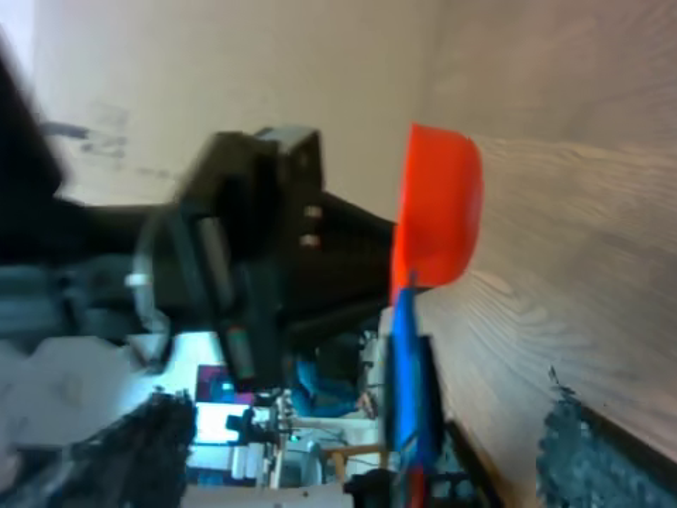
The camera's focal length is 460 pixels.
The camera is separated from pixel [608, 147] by 370 mm.
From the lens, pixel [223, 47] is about 785 mm away.
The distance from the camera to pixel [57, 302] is 179 mm.
